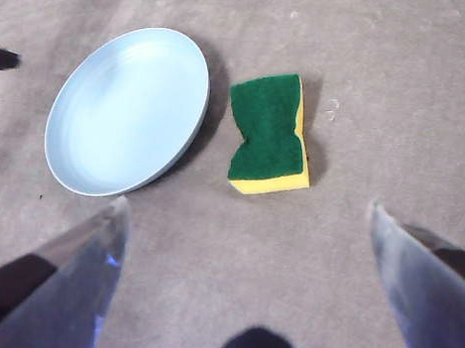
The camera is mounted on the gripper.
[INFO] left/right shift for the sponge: 0.015 m right
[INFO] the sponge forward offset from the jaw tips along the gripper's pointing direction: 0.217 m
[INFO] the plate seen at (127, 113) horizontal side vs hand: left
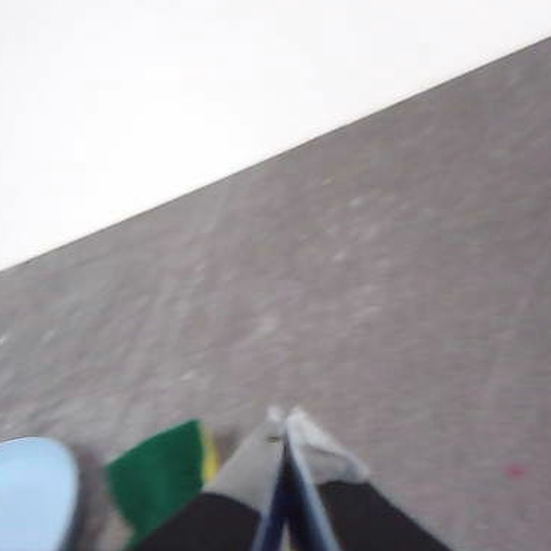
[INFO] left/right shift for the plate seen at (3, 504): 0.208 m left
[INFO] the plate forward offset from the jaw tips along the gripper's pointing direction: 0.291 m
